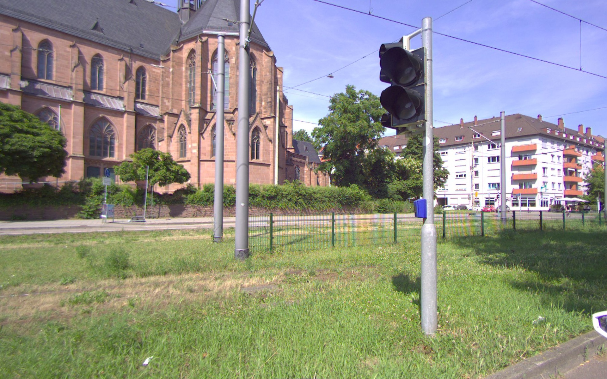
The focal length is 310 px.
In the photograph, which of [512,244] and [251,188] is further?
[251,188]

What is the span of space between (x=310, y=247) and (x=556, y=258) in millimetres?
6354

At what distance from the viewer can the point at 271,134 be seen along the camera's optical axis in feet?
127

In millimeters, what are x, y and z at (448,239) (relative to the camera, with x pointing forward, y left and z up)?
(11564, -5295, -1713)

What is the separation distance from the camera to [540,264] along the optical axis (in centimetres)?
681

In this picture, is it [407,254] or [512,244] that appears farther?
[512,244]

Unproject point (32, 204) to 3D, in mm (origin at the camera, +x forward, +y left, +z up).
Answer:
(22049, 19364, -869)

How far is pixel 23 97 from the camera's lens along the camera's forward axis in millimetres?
31414

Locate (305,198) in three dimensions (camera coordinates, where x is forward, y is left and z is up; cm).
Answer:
(3380, 1, -75)

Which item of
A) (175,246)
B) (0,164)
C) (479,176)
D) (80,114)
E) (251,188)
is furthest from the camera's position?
(479,176)

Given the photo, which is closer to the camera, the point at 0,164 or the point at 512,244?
the point at 512,244

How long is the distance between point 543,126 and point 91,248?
272 feet

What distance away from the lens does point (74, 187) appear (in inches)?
957

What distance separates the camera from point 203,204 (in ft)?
92.9

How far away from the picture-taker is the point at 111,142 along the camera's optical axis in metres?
36.8

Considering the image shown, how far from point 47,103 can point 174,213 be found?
19.9 m

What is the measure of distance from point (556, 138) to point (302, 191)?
6694 cm

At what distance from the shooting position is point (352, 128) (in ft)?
122

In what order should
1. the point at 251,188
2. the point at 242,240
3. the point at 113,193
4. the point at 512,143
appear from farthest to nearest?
1. the point at 512,143
2. the point at 251,188
3. the point at 113,193
4. the point at 242,240

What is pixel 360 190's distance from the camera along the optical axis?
39953mm

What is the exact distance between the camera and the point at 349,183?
38.5m

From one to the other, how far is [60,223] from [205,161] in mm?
16796

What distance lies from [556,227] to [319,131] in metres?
29.3
